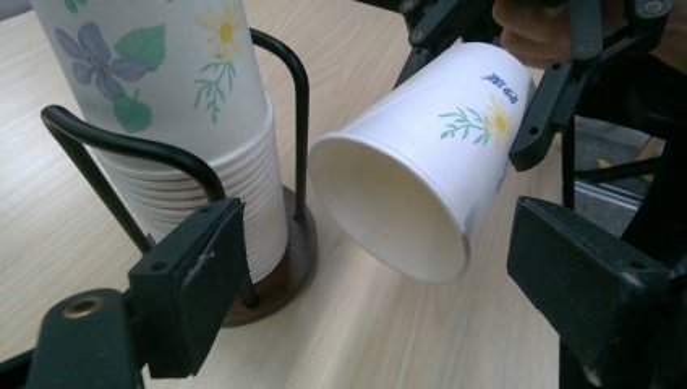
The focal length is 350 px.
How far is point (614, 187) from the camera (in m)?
1.29
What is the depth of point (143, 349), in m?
0.06
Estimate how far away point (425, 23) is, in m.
0.17
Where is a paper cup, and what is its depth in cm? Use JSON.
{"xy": [409, 169], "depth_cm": 9.8}
